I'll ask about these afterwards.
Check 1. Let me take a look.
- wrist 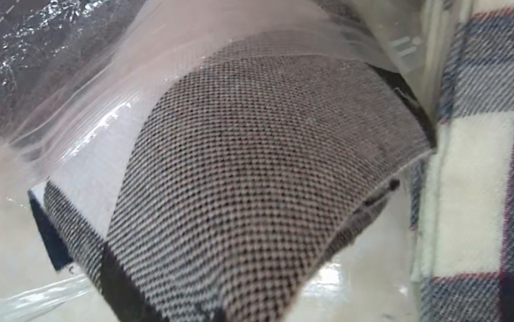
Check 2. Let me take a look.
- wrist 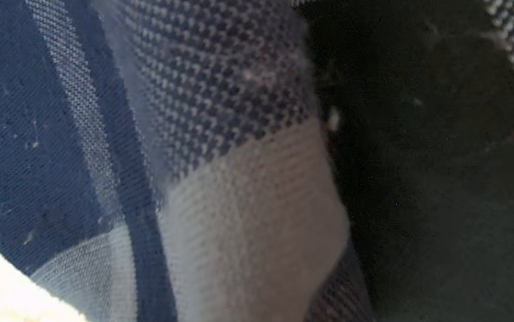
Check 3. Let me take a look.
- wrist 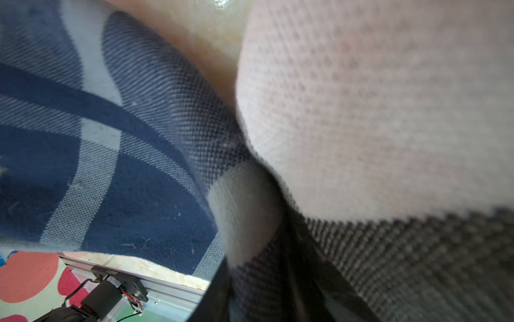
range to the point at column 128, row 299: 45 cm
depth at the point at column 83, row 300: 39 cm
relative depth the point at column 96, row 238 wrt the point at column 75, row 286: -40 cm
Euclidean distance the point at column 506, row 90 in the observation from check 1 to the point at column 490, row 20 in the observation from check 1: 4 cm
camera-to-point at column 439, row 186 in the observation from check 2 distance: 11 cm
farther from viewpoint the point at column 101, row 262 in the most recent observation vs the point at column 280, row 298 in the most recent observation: the point at column 101, row 262 in the most recent observation
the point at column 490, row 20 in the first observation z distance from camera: 22 cm
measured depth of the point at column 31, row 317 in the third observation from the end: 39 cm
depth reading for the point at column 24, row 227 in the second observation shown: 17 cm
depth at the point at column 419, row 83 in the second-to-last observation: 10 cm
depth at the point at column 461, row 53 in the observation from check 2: 9 cm
